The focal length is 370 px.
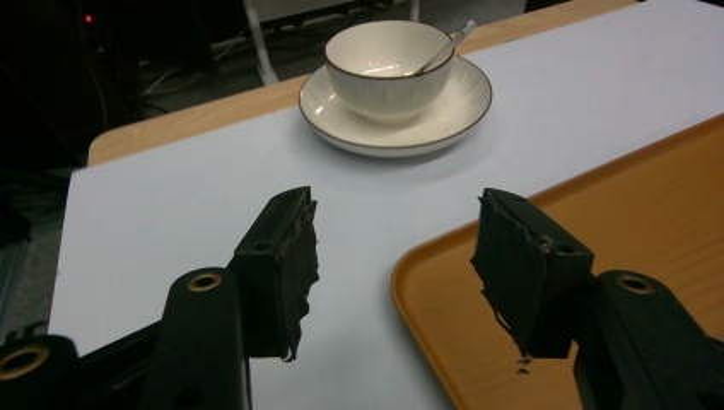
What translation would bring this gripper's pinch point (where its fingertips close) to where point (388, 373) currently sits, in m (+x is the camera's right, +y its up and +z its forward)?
(0.005, -0.087, 0.095)

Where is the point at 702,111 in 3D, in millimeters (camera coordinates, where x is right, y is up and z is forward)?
(322, 88, 348)

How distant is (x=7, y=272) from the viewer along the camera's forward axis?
1.079m

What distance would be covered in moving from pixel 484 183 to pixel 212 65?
1.509 metres

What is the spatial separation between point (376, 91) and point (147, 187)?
21.9cm

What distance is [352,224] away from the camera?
284 mm

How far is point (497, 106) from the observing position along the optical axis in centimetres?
37.6

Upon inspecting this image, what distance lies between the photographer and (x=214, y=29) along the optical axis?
1840 mm

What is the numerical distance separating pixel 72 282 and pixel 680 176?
18.35 inches

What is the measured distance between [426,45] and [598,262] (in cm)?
23.7

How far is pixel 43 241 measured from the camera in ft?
3.770

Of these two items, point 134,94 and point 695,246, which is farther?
point 134,94

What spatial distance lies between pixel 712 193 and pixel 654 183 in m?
0.037

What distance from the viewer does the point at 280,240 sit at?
0.261ft

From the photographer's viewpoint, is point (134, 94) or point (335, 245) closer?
point (335, 245)

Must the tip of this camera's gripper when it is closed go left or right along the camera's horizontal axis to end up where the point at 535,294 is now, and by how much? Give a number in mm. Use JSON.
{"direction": "right", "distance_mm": 27}

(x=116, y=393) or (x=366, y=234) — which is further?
(x=366, y=234)

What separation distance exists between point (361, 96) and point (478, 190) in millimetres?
123

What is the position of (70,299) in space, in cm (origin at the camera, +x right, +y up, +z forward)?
(-20.2, -6.6, 25.5)

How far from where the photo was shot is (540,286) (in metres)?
0.075

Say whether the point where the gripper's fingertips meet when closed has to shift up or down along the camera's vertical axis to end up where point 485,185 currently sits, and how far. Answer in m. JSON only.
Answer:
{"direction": "up", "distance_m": 0.024}

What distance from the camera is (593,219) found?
267 mm

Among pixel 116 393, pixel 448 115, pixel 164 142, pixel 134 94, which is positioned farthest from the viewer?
pixel 134 94

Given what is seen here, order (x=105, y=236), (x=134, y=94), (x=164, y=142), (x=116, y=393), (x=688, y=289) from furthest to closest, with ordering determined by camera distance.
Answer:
1. (x=134, y=94)
2. (x=164, y=142)
3. (x=105, y=236)
4. (x=688, y=289)
5. (x=116, y=393)

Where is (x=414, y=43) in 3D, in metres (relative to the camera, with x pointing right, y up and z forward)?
(0.050, 0.156, 0.357)

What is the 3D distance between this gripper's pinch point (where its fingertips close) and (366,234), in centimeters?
16.4

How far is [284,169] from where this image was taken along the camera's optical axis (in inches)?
13.10
